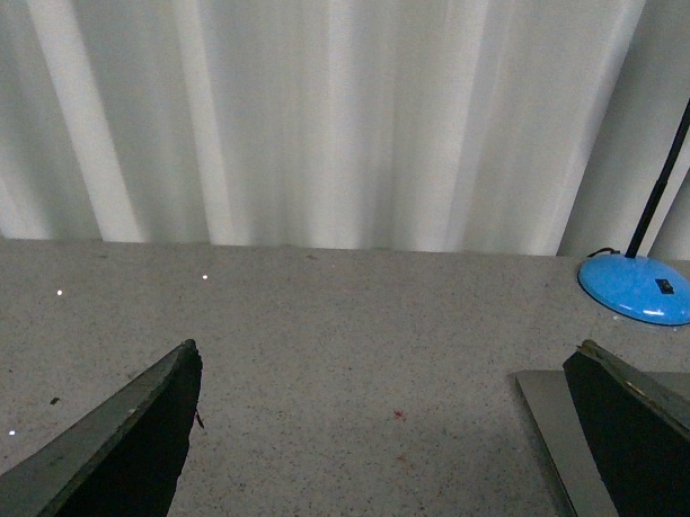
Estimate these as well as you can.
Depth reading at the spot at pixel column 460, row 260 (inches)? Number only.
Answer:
25
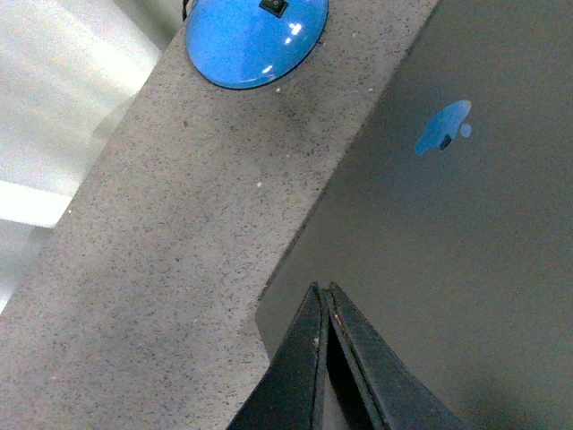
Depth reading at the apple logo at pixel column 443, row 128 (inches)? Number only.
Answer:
10
